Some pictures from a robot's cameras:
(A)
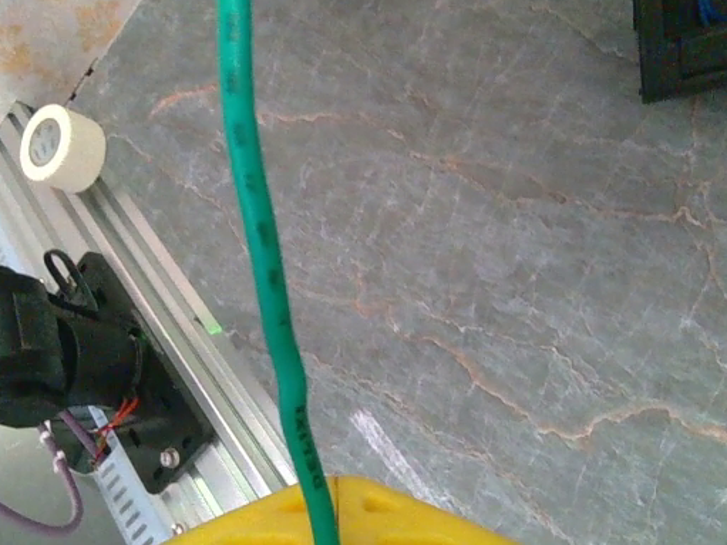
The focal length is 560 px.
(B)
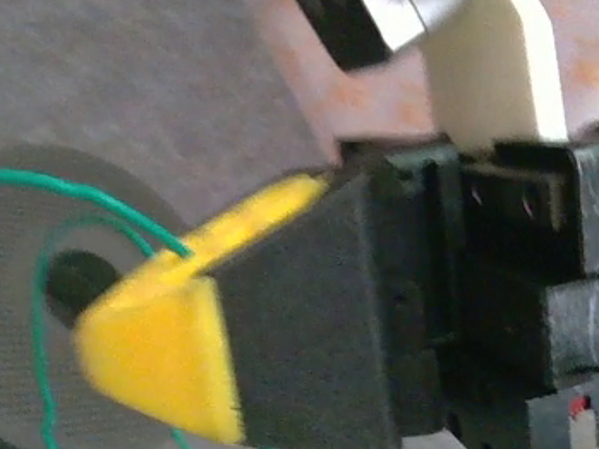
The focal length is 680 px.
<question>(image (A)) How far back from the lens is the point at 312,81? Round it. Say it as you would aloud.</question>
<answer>fifteen inches</answer>
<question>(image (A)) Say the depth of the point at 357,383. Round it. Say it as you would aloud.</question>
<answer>thirteen inches</answer>
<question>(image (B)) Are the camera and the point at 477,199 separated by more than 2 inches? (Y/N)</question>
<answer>Y</answer>
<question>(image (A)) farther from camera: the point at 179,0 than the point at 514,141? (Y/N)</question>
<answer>Y</answer>
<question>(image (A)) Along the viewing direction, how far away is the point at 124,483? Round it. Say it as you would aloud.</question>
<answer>sixteen inches</answer>
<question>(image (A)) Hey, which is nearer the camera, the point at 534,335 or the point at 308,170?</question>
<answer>the point at 534,335</answer>
